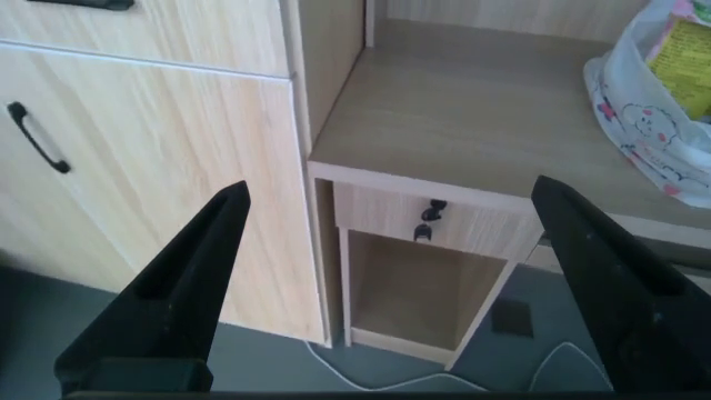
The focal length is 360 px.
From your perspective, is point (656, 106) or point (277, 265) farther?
point (277, 265)

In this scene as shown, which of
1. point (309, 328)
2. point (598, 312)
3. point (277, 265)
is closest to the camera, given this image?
point (598, 312)

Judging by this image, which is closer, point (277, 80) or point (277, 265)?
point (277, 80)

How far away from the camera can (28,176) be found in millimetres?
643

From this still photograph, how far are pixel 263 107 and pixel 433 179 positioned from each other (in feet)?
0.729

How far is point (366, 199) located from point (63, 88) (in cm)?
42.0

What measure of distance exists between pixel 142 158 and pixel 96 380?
0.554 metres

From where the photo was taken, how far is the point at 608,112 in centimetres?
50.5

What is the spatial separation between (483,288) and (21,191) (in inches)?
35.27

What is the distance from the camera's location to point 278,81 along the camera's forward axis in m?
0.396

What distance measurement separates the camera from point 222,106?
43.6cm

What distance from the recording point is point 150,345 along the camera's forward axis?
2.84 inches

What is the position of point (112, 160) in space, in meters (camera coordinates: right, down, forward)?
(-0.370, -0.077, 0.556)

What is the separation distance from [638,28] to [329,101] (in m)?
0.444

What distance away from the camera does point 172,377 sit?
0.067m

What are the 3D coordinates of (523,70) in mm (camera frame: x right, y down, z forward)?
(291, -241, 623)

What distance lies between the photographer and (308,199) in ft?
1.754

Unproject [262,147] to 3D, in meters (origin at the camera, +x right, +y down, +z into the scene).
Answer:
(-0.119, -0.082, 0.473)

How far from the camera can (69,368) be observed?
68 mm

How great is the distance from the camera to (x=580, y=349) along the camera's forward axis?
3.414ft

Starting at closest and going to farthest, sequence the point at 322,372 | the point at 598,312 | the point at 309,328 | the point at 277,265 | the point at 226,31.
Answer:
the point at 598,312, the point at 226,31, the point at 277,265, the point at 309,328, the point at 322,372

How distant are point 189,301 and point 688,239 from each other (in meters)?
0.542

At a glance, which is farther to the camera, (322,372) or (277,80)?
(322,372)
